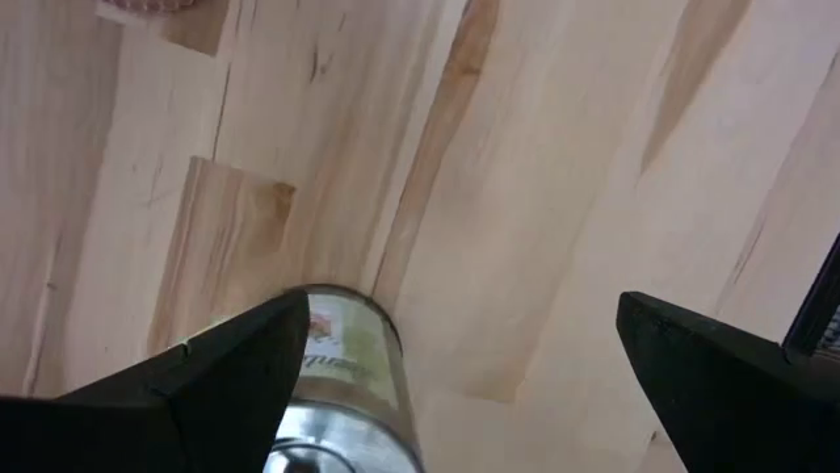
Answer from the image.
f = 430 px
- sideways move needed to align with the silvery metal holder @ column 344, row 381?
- Maybe 3.4cm left.
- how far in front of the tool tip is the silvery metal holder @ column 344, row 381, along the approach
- Around 1.2cm to go.
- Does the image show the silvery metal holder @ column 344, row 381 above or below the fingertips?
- In the image, the silvery metal holder @ column 344, row 381 is below the fingertips.
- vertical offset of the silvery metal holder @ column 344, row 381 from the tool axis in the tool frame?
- Move 3.0cm down.
